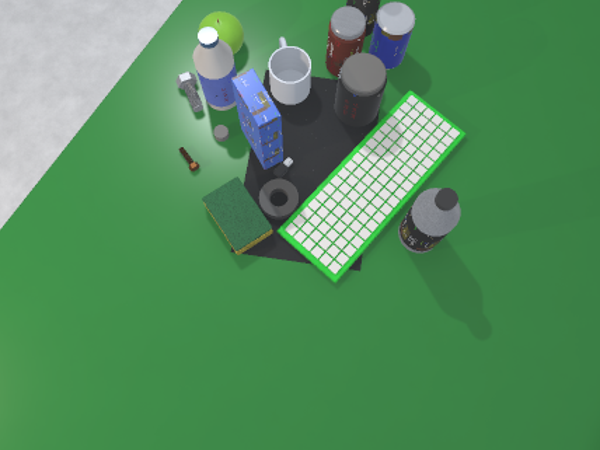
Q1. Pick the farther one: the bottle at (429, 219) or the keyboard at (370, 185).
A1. I think the keyboard.

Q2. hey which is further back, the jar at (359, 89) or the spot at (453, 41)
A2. Farther: the spot at (453, 41)

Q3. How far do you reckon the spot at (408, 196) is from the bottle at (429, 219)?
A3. My estimate is 16.3 cm.

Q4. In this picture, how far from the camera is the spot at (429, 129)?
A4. I'd estimate 102.3 cm.

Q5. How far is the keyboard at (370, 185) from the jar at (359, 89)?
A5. Straight line: 17.3 cm.

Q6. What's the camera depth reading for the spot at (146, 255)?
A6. The spot at (146, 255) sits about 98.1 cm away.

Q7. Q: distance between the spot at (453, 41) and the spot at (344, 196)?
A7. Roughly 38.7 cm.

